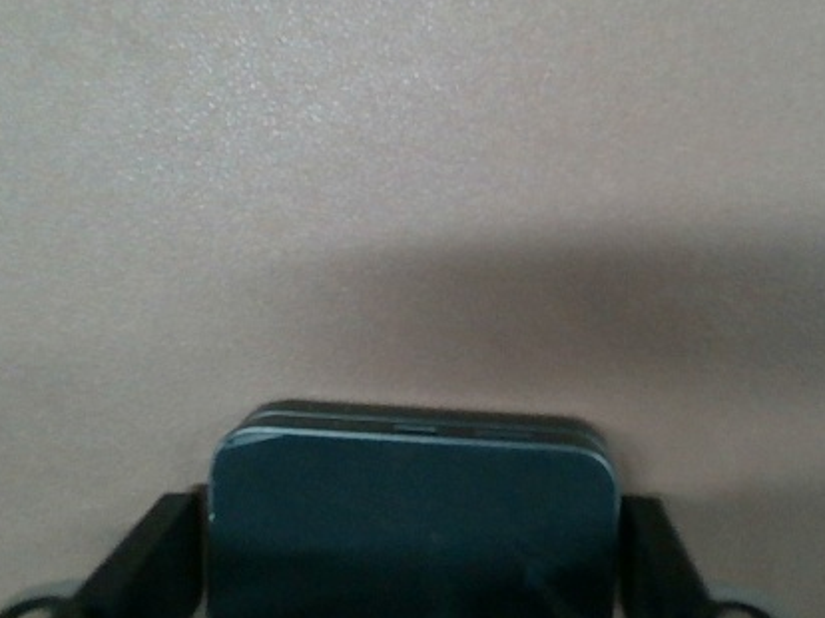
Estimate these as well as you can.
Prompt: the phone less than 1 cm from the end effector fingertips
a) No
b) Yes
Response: a) No

